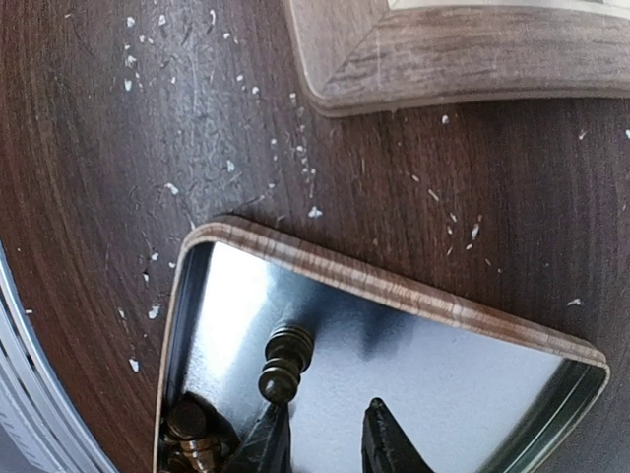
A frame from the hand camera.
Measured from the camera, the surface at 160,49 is 8.8 cm away.
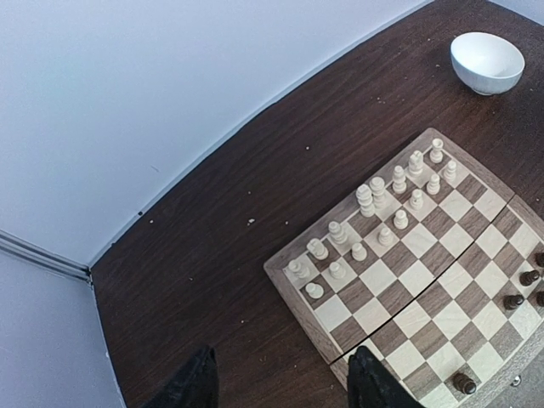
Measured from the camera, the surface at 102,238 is 53.1 cm away.
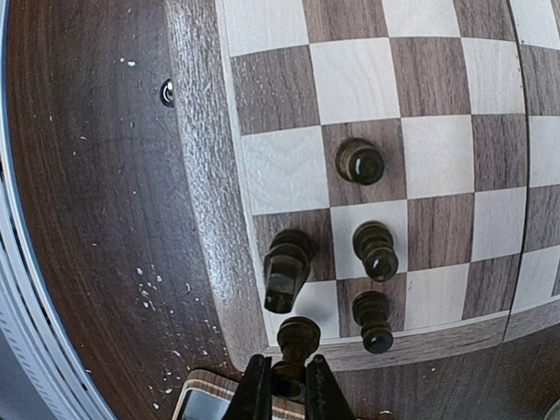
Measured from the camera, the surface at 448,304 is 11.5 cm away.
